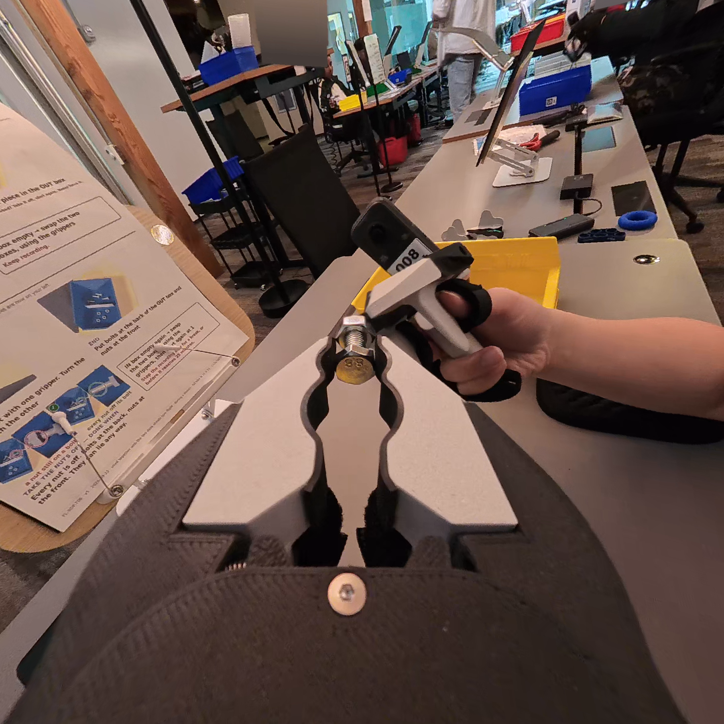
**Question:** What distance separates the bolt at <354, 367> from the camera?
**Answer:** 0.14 metres or so.

**Question:** What depth would a depth sensor at the camera report for the nut at <352, 322>?
**Answer:** Close to 0.15 metres.

**Question:** Tell me the distance from the viewpoint to pixel <241, 289>.
**Answer:** The depth is 2.74 metres.

**Question:** Report the depth value at pixel <658, 275>.
**Answer:** Looks like 0.56 metres.

**Question:** Camera distance of pixel <682, 102>?
**Answer:** The depth is 1.49 metres.

**Question:** How much farther away does pixel <39, 81> sit than pixel <561, 130>?
**Answer:** 1.80 metres farther.

**Question:** Does pixel <171, 404> sit beyond the 0.3 metres mark from the camera?
**Answer:** Yes

**Question:** Depth to pixel <542, 118>, please.
**Answer:** Somewhere near 1.47 metres.

